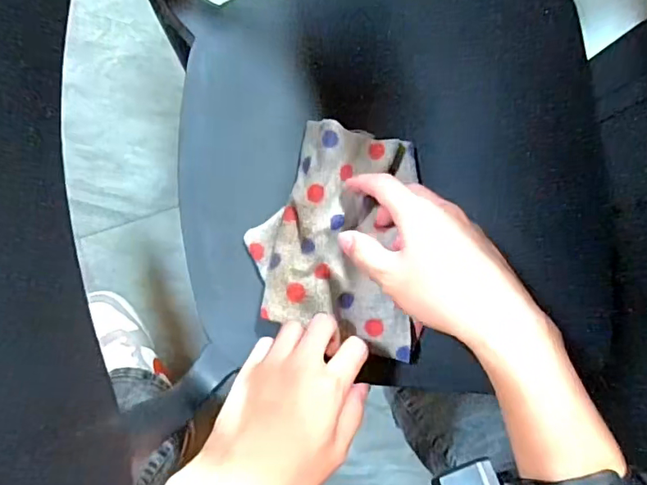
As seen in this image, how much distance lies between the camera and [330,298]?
38.1cm

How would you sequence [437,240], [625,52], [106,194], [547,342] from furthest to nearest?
[106,194] → [625,52] → [437,240] → [547,342]

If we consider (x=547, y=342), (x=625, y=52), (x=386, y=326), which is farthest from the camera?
(x=625, y=52)

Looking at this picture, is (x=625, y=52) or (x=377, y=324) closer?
(x=377, y=324)

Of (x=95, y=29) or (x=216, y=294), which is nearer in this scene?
(x=216, y=294)

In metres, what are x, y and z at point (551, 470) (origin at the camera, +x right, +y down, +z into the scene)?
(0.113, 0.113, 0.250)

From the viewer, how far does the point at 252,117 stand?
1.368 feet

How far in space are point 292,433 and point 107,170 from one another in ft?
2.070

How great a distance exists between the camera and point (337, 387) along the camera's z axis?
315 mm

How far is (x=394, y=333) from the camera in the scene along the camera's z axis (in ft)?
1.244

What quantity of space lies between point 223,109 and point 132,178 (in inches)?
17.94

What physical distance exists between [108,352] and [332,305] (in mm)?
456

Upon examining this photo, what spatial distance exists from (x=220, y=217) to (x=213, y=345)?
0.098 m

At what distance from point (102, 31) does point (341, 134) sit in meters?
0.619

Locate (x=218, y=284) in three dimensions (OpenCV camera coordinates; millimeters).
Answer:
(-80, 32, 400)

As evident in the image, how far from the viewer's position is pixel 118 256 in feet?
2.605

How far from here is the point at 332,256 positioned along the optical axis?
0.391 m

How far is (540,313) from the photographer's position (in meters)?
0.276

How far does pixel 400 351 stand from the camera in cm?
37.8

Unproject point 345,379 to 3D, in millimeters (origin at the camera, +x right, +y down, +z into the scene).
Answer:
(14, 85, 321)

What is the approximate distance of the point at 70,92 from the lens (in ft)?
2.614

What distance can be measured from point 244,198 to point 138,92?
51.7 cm

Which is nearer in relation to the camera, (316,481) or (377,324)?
(316,481)
